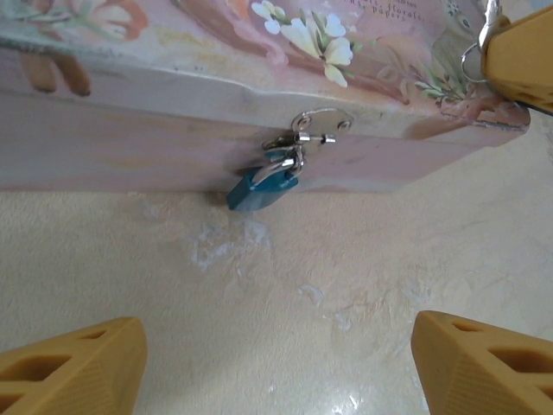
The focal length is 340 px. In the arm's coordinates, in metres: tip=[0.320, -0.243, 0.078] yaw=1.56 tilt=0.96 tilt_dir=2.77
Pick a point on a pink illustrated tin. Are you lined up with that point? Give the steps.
Pink illustrated tin: at (174, 130)
Spot straight below the gripper: (211, 337)
Offset right in the picture ≈ -0.035 m
Offset up in the picture ≈ 0.056 m
Picture right, in the arm's axes = (cos(yaw), sin(yaw)) = (cos(1.56), sin(1.56)) = (0.011, 1.000)
Picture up, in the arm's axes = (-sin(yaw), cos(yaw)) = (-1.000, 0.011)
Move = offset right · picture right + offset up · picture up = -0.035 · (0.011, 1.000) + 0.056 · (-1.000, 0.011) = (-0.056, -0.034) m
Goal = tip + move = (0.320, -0.243) + (-0.056, -0.034) = (0.264, -0.277) m
Length of the move = √((-0.056)² + (-0.034)²) = 0.066 m
Lined up (within 0.02 m)? 0.066 ≥ 0.02, so no
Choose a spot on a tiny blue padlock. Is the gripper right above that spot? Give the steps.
Tiny blue padlock: at (257, 189)
Spot straight below the gripper: (211, 337)
Offset right in the picture ≈ 0.005 m
Offset up in the picture ≈ 0.056 m
Picture right, in the arm's axes = (cos(yaw), sin(yaw)) = (cos(1.56), sin(1.56)) = (0.011, 1.000)
Picture up, in the arm's axes = (-sin(yaw), cos(yaw)) = (-1.000, 0.011)
Move = offset right · picture right + offset up · picture up = 0.005 · (0.011, 1.000) + 0.056 · (-1.000, 0.011) = (-0.056, 0.006) m
Goal = tip + move = (0.320, -0.243) + (-0.056, 0.006) = (0.264, -0.237) m
Length of the move = √((-0.056)² + 0.006²) = 0.056 m
Lined up (within 0.02 m)? 0.056 ≥ 0.02, so no
